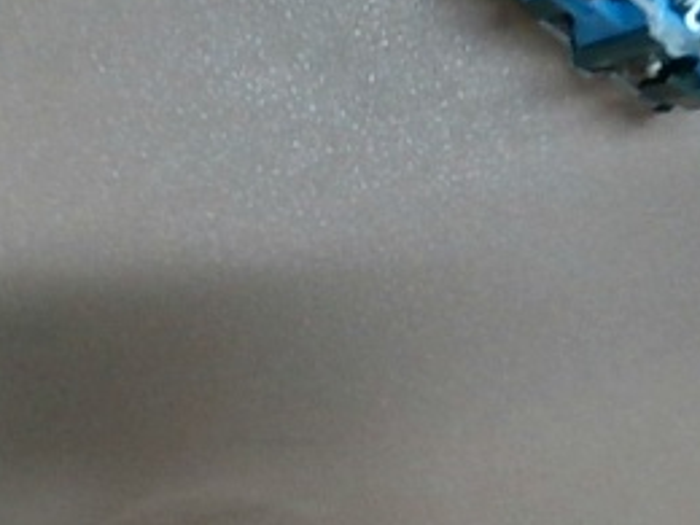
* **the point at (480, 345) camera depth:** 16.3 cm
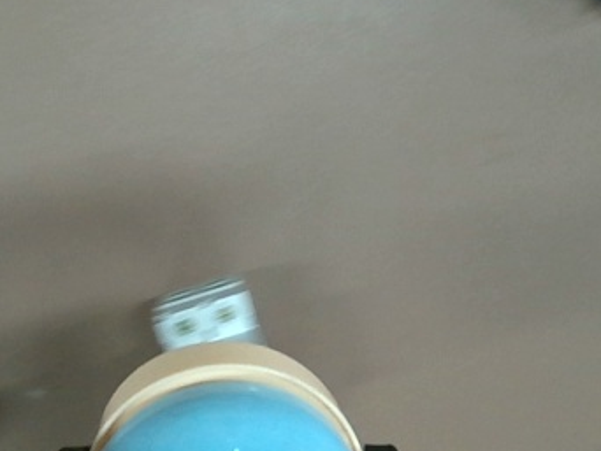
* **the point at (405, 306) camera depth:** 33.2 cm
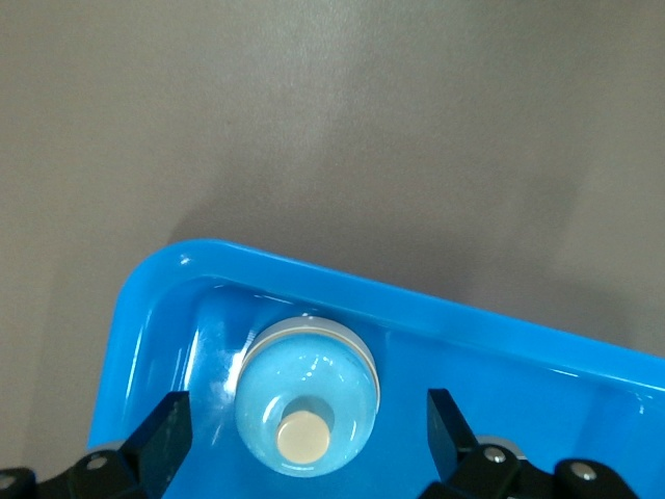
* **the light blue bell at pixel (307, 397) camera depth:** 15.0 cm
